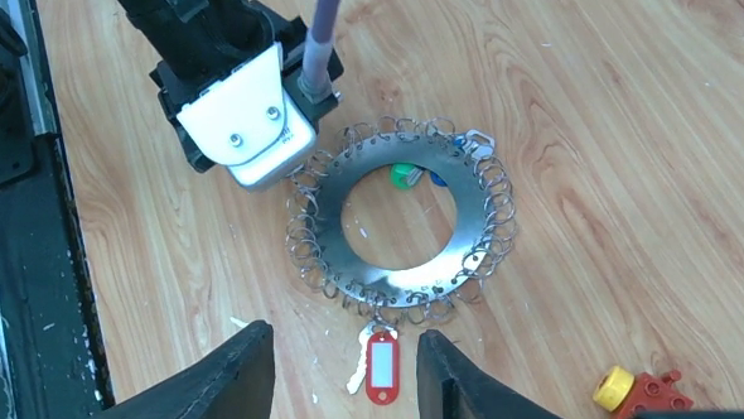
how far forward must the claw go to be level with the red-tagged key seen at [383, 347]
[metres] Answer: 0.118 metres.
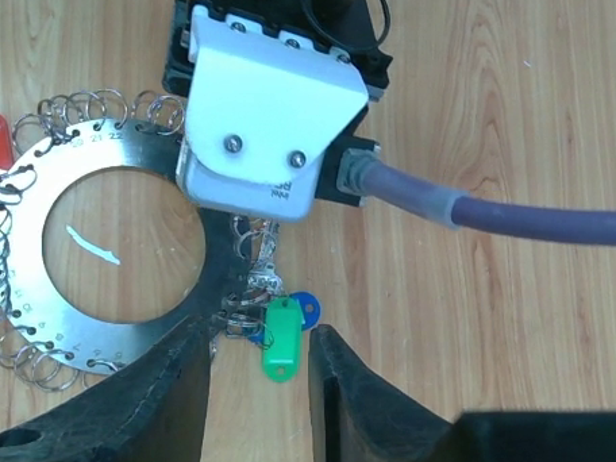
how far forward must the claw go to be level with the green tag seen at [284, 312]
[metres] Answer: 0.111 metres.
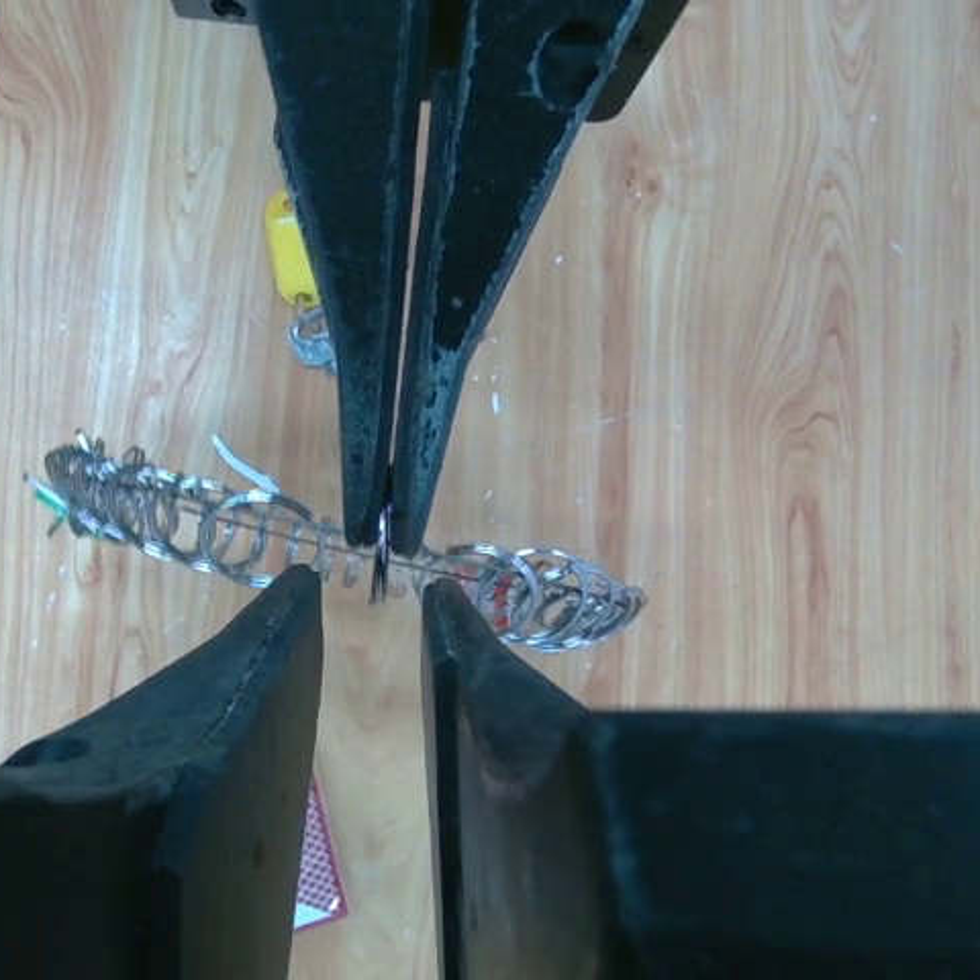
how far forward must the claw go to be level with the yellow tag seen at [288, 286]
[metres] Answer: 0.202 metres.
